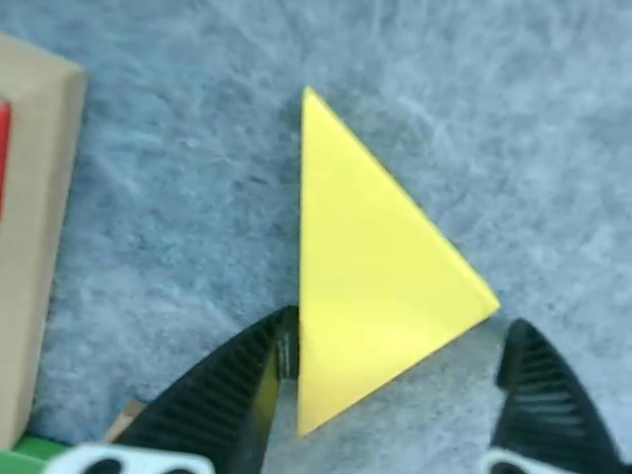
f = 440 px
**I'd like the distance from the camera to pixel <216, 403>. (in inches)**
Seen from the camera, pixel <216, 403> lies at a depth of 3in.

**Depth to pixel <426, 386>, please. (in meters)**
The depth of pixel <426, 386> is 0.13m.

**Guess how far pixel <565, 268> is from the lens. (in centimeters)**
Relative to the camera, pixel <565, 268> sits at a depth of 11cm.

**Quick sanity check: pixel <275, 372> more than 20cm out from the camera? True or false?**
False.

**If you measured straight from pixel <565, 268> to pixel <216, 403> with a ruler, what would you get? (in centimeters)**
The real-world distance between pixel <565, 268> and pixel <216, 403> is approximately 9cm.

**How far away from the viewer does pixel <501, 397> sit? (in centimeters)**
From the viewpoint of this photo, pixel <501, 397> is 13cm away.

